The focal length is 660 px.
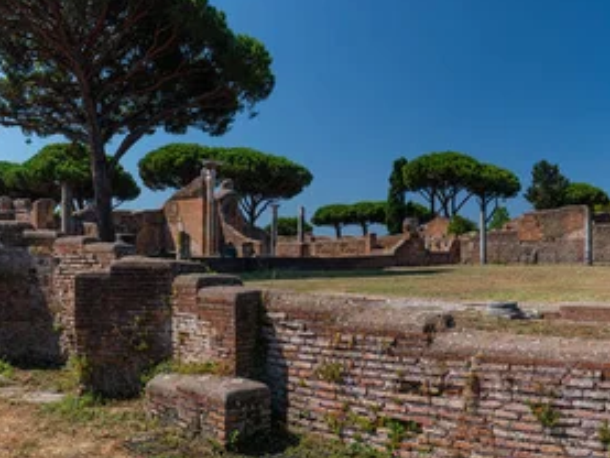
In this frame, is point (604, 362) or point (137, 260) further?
point (137, 260)

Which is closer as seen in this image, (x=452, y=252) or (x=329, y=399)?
(x=329, y=399)

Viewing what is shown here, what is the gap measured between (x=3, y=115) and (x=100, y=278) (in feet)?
61.5

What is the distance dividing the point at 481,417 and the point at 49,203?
88.2 ft

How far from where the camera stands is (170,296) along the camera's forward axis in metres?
7.15

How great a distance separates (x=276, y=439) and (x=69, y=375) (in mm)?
3821

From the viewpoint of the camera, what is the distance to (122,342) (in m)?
7.18

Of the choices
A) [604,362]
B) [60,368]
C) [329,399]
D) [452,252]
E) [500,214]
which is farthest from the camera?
[500,214]

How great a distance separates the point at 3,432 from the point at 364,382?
3309 mm

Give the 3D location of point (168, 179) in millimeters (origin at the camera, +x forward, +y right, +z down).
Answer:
(51452, -10398, -3875)

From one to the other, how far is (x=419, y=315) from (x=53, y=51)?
18903mm

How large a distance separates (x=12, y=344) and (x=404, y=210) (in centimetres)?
4983

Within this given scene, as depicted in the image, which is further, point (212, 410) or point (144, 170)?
point (144, 170)

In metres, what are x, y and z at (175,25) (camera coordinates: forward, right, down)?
(20.78, -4.05, -6.43)

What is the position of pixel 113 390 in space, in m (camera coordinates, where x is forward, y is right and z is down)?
(7.15, -1.99, 1.69)

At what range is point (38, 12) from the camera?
19.8 m

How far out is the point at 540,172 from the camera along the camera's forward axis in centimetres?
6368

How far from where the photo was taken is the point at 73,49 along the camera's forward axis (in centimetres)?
2035

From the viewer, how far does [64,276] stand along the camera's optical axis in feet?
29.8

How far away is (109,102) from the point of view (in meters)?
22.7

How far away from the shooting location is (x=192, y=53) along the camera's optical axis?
72.6 ft

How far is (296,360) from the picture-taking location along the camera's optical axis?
5840mm

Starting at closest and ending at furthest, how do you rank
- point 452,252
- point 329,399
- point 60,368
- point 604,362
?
point 604,362 < point 329,399 < point 60,368 < point 452,252
